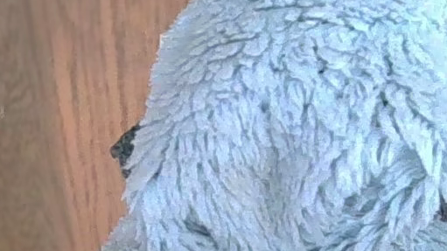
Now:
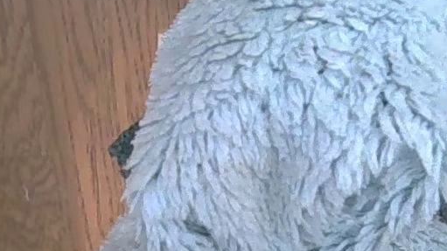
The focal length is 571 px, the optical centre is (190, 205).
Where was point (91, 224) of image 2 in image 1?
[70, 145]
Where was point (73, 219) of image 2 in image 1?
[51, 140]
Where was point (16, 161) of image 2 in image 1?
out of view
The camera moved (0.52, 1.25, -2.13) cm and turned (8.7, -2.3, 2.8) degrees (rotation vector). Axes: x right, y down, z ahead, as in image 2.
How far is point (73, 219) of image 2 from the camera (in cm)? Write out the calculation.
Match in image 1: (51, 140)
Lens distortion: small
Without the rotation = (51, 140) rotated by (-8.7, 2.3, -2.8) degrees = (75, 233)
Disparity in y = 233 − 219 = 14 px
Pixels from centre = 233 − 205 = 28 px
Depth = (focal length × move down − pixels from centre × move ahead) / disparity = (571 × 1.25 − 28 × (-2.13)) / 14 = (713.75 − (-59.64)) / 14 = 773.39 / 14 = 55.2 cm
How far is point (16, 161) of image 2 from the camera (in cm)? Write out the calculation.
Match in image 1: out of view, so can't triangulate
Depth ≈ 52.2 cm
